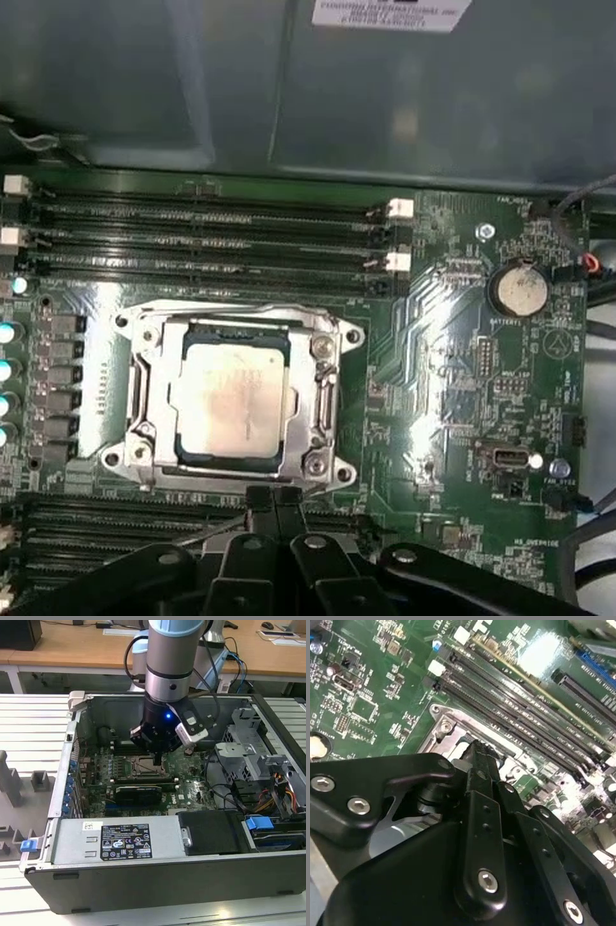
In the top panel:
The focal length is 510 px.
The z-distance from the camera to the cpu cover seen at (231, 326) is 20.6 cm.
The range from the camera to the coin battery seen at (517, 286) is 20.2 cm.
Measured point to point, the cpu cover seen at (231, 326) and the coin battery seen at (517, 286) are 11.6 cm apart.
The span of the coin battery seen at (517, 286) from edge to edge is 2.4 cm.
